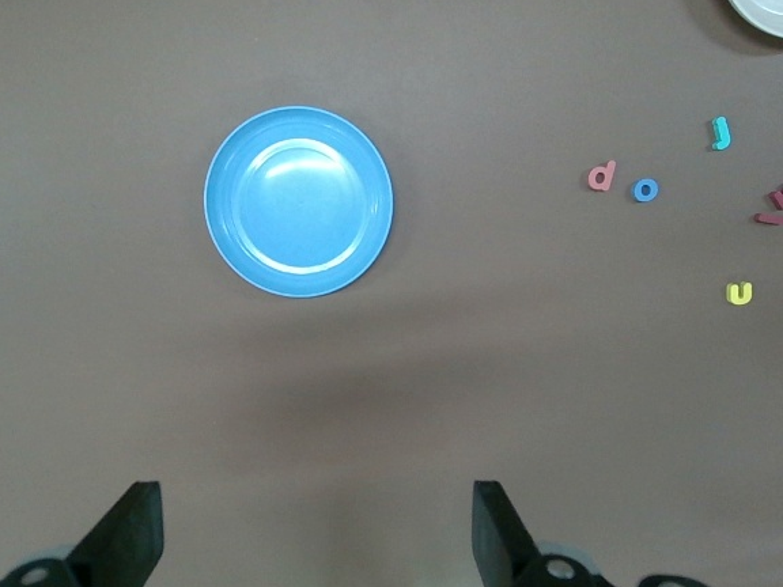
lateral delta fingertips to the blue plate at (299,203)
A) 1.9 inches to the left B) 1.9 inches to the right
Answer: A
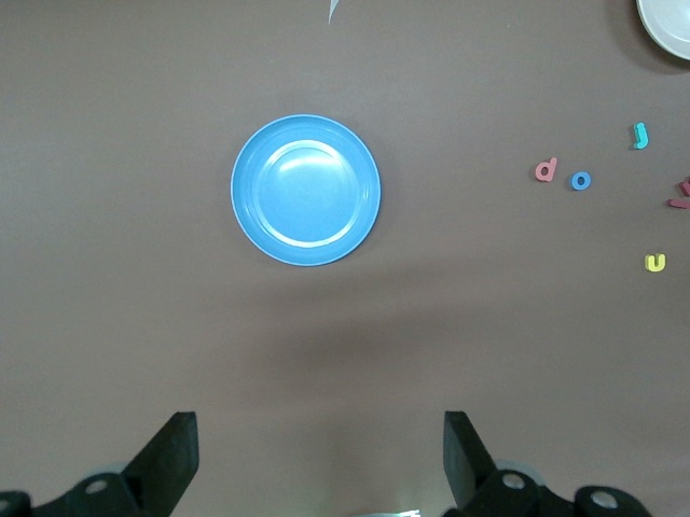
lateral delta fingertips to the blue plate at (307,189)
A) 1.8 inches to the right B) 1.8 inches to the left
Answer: B
